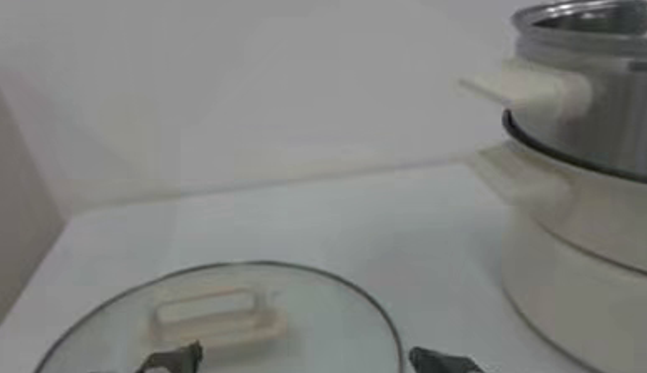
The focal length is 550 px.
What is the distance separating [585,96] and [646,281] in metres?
0.113

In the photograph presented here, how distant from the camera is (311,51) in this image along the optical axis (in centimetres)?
67.3

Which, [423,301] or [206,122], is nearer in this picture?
[423,301]

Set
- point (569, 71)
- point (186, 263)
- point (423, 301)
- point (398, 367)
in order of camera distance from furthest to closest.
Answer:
point (186, 263) → point (423, 301) → point (398, 367) → point (569, 71)

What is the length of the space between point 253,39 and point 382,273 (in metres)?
0.325

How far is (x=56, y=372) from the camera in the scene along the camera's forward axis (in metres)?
0.404

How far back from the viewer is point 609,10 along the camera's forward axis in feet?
1.531

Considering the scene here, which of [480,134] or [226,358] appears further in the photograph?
[480,134]

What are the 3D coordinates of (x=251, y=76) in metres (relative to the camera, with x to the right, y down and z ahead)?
(-0.089, -0.133, 0.676)

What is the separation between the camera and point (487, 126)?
73.4 centimetres

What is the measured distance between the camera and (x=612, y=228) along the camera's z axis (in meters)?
0.329

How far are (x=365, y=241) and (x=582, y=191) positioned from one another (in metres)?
0.264

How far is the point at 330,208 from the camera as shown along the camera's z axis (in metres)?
0.646

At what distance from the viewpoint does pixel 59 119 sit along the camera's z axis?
668mm

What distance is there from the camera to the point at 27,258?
73.1 cm

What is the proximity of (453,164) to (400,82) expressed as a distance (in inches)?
5.09

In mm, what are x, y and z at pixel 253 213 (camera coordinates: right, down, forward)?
(-84, 32, 652)

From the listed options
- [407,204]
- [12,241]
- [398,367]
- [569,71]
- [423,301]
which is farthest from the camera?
[12,241]

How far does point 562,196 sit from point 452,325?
14.3 cm

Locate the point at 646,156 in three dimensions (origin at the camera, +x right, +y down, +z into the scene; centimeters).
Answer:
(16.9, -1.5, 30.0)

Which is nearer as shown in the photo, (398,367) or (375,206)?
(398,367)

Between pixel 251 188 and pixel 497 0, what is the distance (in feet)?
1.227

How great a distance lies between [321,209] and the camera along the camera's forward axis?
64.3cm
